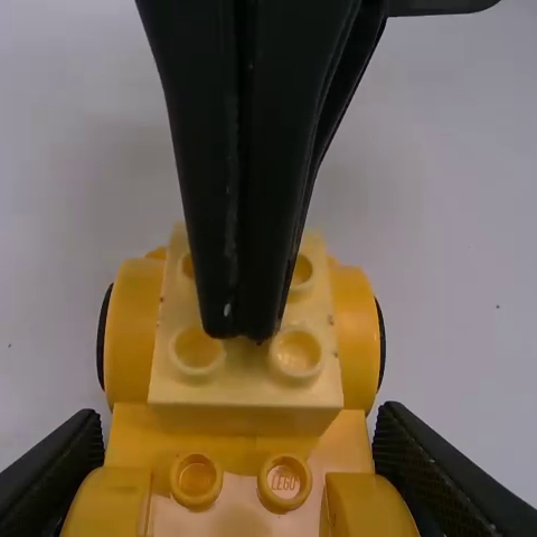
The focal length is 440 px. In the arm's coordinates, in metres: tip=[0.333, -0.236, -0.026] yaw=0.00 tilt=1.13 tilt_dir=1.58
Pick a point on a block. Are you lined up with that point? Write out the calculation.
Block: at (244, 392)
Where the gripper would land if lowered straight down: (238, 431)
Offset right in the picture ≈ 0.001 m
Offset up in the picture ≈ -0.002 m
Picture right, in the arm's axes = (cos(yaw), sin(yaw)) = (cos(0.00), sin(0.00)) = (1.000, 0.000)
Picture up, in the arm's axes = (-sin(yaw), cos(yaw)) = (0.000, 1.000)
Move = offset right * picture right + offset up * picture up = 0.001 * (1.000, 0.000) + (-0.002) * (0.000, 1.000) = (0.001, -0.002) m
Goal = tip + move = (0.333, -0.236) + (0.001, -0.002) = (0.334, -0.238) m
Length of the move = sqrt(0.001^2 + (-0.002)^2) = 0.002 m
Lined up (within 0.02 m)? 0.002 < 0.02, so yes
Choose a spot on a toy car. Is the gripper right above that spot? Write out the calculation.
Toy car: at (134, 347)
Where the gripper would land if lowered straight down: (238, 431)
Offset right in the picture ≈ -0.021 m
Offset up in the picture ≈ 0.011 m
Picture right, in the arm's axes = (cos(yaw), sin(yaw)) = (cos(0.00), sin(0.00)) = (1.000, 0.000)
Picture up, in the arm's axes = (-sin(yaw), cos(yaw)) = (0.000, 1.000)
Move = offset right * picture right + offset up * picture up = -0.021 * (1.000, 0.000) + 0.011 * (0.000, 1.000) = (-0.021, 0.011) m
Goal = tip + move = (0.333, -0.236) + (-0.021, 0.011) = (0.312, -0.225) m
Length of the move = sqrt((-0.021)^2 + 0.011^2) = 0.024 m
Lined up (within 0.02 m)? 0.024 >= 0.02, so no
